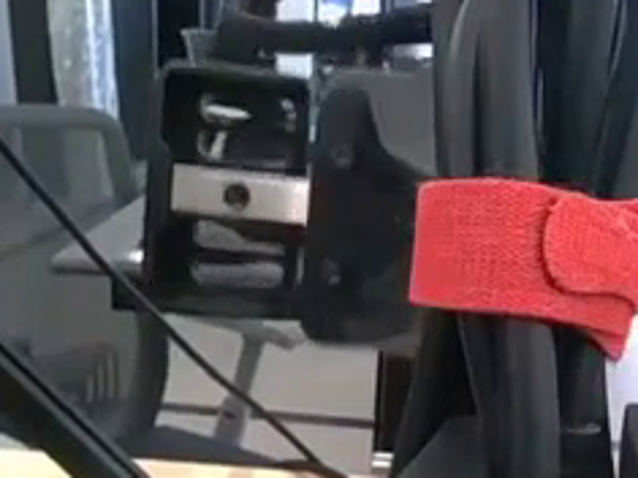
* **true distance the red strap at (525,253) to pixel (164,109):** 14 cm
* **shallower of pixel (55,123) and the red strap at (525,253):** the red strap at (525,253)
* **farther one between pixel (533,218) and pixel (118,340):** pixel (118,340)
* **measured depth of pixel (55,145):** 149 cm
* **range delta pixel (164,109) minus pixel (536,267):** 13 cm
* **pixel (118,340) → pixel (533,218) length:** 149 cm
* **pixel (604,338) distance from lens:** 9 cm
